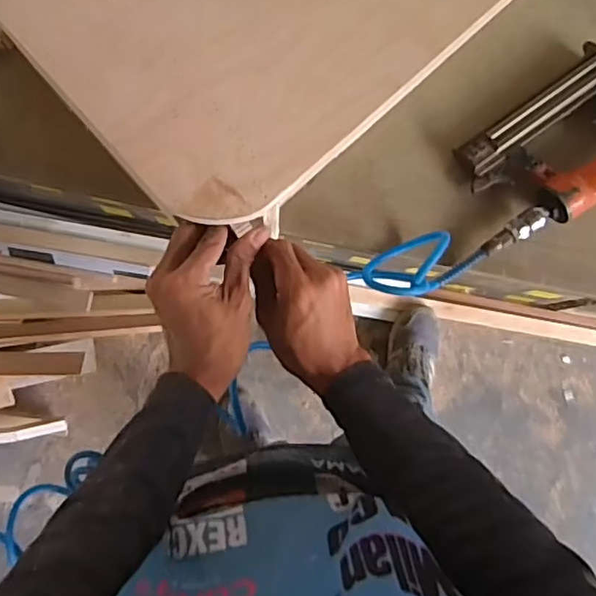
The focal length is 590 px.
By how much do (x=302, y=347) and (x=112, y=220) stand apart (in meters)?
0.904

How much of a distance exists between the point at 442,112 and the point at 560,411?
37.77 inches

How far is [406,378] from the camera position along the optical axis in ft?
4.087

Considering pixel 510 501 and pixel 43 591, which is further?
pixel 510 501

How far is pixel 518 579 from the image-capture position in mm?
399

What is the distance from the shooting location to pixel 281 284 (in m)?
0.471

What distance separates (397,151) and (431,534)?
0.369m

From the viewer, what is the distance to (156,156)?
0.448m

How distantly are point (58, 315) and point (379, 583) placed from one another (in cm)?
107.9

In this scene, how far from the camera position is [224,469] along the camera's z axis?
1.722 feet

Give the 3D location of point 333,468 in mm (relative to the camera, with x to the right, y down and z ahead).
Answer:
(30, 134, 532)

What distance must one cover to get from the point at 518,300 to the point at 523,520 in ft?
3.502

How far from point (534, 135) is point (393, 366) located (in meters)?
0.786

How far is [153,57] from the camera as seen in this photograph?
0.462m

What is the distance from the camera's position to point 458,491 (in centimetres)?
44.0

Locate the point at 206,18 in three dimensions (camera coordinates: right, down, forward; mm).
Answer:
(-78, -242, 467)

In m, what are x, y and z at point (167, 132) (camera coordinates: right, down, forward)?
(-0.105, -0.135, 0.451)

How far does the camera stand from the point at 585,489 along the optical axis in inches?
52.72

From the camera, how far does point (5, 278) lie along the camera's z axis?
1.258 meters
